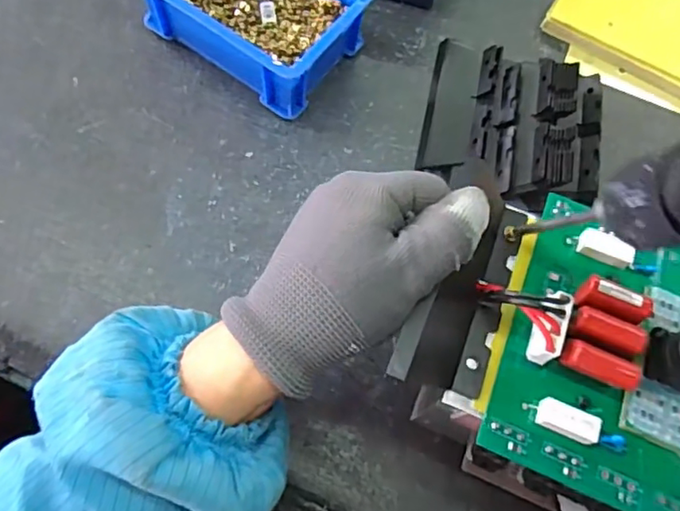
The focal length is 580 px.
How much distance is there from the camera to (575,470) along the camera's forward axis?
0.245 m

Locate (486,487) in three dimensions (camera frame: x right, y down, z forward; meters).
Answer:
(0.080, 0.127, 0.335)

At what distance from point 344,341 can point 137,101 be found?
0.858 feet

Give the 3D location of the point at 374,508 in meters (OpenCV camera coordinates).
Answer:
(0.018, 0.134, 0.324)

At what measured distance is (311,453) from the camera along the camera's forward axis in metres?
0.331

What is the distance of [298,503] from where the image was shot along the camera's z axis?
32.6cm

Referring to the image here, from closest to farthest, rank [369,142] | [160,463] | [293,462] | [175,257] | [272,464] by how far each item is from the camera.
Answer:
[160,463]
[272,464]
[293,462]
[175,257]
[369,142]

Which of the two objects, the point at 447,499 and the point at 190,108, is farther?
the point at 190,108

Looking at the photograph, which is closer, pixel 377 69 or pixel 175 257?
pixel 175 257

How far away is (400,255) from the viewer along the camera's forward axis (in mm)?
238

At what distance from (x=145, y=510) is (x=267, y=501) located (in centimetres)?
5.0

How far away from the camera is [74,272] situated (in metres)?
0.358

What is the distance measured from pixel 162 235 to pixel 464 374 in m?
0.208

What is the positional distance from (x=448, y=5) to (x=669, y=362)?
33.3 cm

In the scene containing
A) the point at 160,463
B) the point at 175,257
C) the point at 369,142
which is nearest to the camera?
the point at 160,463

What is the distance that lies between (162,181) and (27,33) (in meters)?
0.162

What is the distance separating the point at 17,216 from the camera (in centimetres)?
36.5

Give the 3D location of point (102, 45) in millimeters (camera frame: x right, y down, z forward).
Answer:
(-175, -155, 417)

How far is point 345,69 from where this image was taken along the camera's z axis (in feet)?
1.404

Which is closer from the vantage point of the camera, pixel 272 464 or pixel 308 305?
pixel 308 305

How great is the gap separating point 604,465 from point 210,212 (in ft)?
0.846

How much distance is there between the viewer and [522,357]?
0.259 m

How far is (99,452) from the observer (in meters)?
0.218
